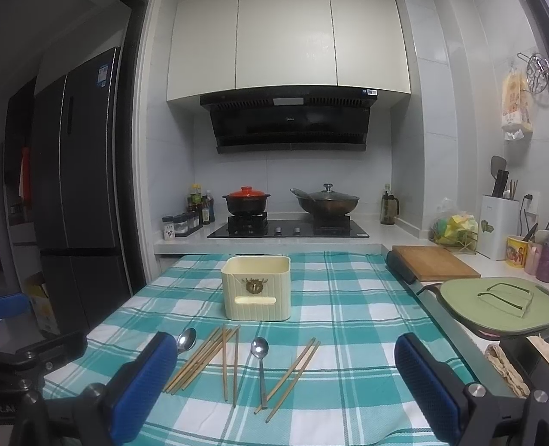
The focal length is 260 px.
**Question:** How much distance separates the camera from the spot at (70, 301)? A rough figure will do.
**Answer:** 1.2 meters.

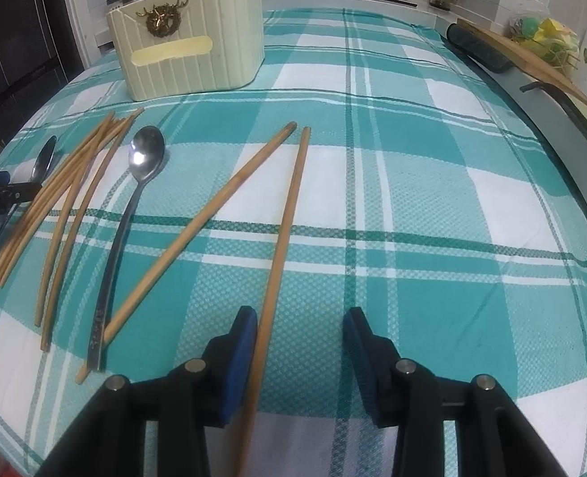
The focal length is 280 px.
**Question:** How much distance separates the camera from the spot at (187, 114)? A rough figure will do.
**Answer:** 0.2 meters.

